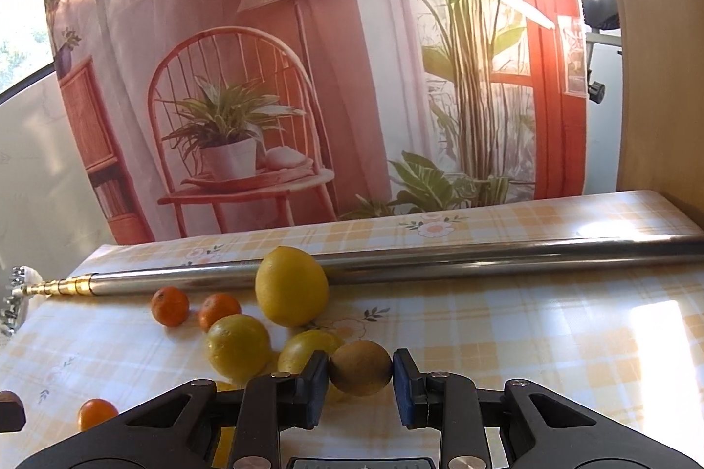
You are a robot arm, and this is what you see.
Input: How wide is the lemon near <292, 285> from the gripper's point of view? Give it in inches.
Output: 2.1 in
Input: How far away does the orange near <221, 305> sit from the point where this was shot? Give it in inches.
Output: 11.0 in
